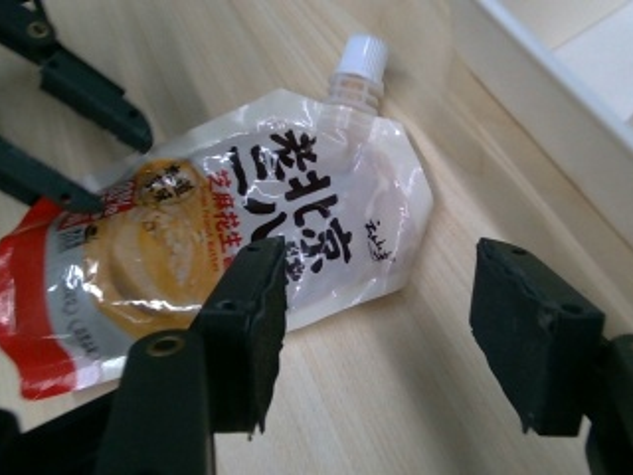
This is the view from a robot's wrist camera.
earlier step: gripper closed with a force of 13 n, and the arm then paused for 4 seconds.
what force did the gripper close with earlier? 13 n
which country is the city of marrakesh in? marrakesh is in morocco.
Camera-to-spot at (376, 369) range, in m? about 0.145 metres
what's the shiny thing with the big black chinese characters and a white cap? it's a squeeze pouch with a spout, labelled as a sesame and peanut sauce.
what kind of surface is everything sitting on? a light wood-look surface
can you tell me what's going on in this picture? a shiny white and red spouted pouch with chinese writing is lying on a light wood-look surface. black gripper parts show at the left and along the bottom, and part of a white tray or box is in the top right corner.
